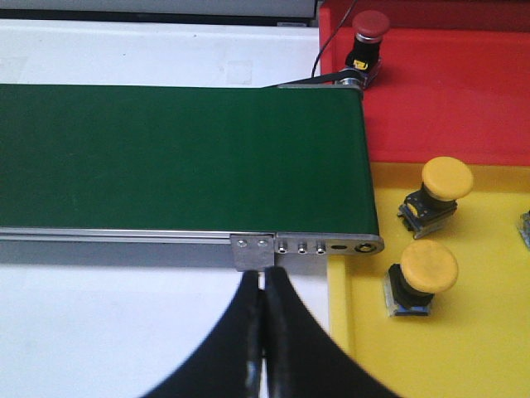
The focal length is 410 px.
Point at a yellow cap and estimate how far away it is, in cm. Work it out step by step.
Location: (429, 267)
Endpoints: (401, 266), (457, 266)
Span in the image = 457 − 401 = 56 px
True span ≈ 3.7 cm
Distance = focal length × true span ÷ span in the image = 410 × 3.7 ÷ 56 = 27.1 cm
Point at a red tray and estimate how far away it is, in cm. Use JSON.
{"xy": [448, 94], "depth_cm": 46.5}
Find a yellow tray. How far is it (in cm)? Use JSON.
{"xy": [468, 350], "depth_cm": 31.9}
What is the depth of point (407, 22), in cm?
51.9
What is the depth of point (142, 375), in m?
0.31
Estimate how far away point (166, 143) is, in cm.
34.5
